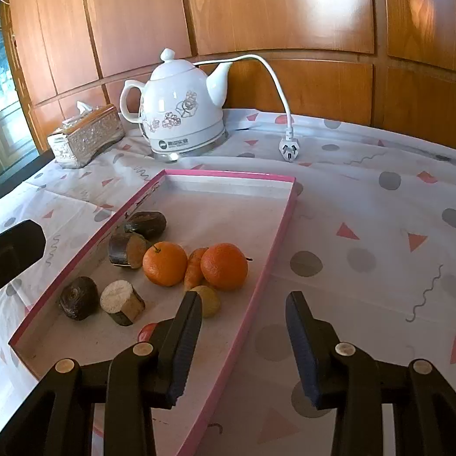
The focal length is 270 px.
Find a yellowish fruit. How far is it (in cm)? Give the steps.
Location: (209, 296)
Opposite edges: (201, 285), (214, 315)
Span in the image = √((214 − 201)² + (315 − 285)²) = 33 px
Real span ≈ 2.5 cm
Distance from the camera = focal length × real span / span in the image = 270 × 2.5 / 33 = 20.5 cm
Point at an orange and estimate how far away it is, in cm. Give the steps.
Location: (223, 263)
Opposite edges: (200, 266), (247, 266)
Span in the image = 247 − 200 = 47 px
Real span ≈ 3.8 cm
Distance from the camera = focal length × real span / span in the image = 270 × 3.8 / 47 = 21.8 cm
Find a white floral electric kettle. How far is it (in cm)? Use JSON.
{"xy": [179, 115], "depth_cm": 40.5}
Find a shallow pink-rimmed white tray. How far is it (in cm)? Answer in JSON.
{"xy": [206, 208], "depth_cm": 32.1}
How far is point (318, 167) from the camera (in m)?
0.347
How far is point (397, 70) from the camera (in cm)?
34.3
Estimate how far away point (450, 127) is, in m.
0.344
